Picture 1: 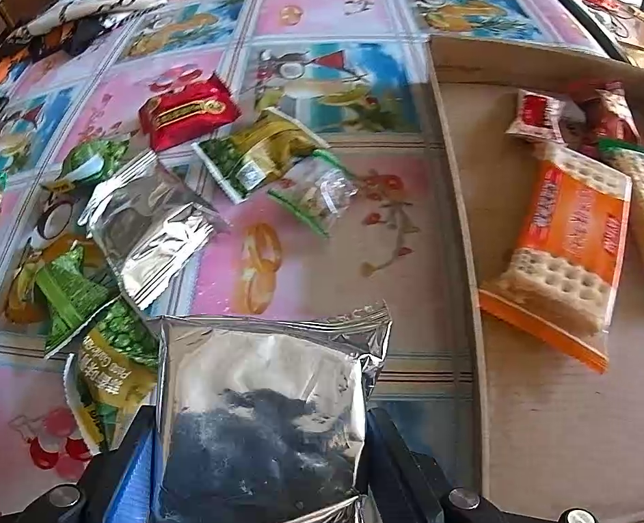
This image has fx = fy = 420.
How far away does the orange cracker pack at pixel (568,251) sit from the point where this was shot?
7.2 inches.

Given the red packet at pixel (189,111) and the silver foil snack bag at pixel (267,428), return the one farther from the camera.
The red packet.

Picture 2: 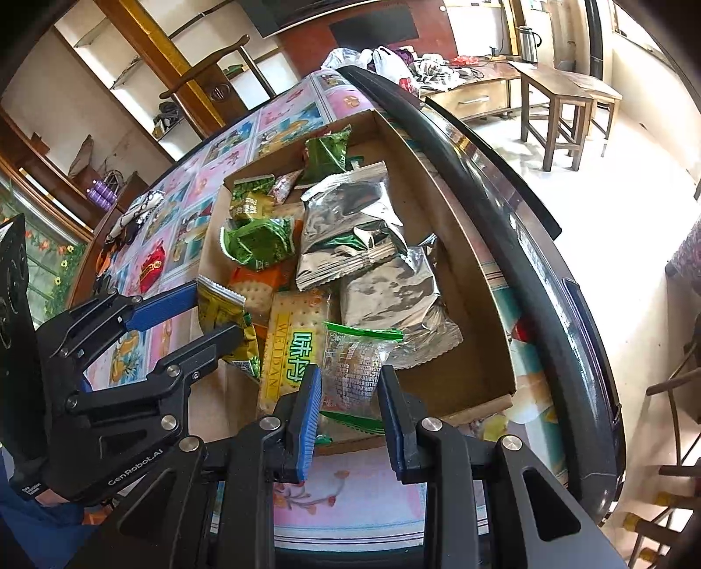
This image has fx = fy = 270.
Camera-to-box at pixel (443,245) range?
6.8 inches.

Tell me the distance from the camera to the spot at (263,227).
7.1 inches.

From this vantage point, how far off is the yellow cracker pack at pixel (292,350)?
6.4 inches.

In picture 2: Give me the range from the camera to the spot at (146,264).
13.3 inches.

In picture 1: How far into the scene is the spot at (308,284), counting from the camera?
8.3 inches.

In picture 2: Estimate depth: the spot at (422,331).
5.1 inches.

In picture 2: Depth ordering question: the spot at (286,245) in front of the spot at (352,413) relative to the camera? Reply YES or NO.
NO.

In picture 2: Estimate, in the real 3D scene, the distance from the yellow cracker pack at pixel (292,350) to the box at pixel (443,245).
4.8 inches.

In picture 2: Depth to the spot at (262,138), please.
16.1 inches.

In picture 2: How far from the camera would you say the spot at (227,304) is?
5.5 inches.

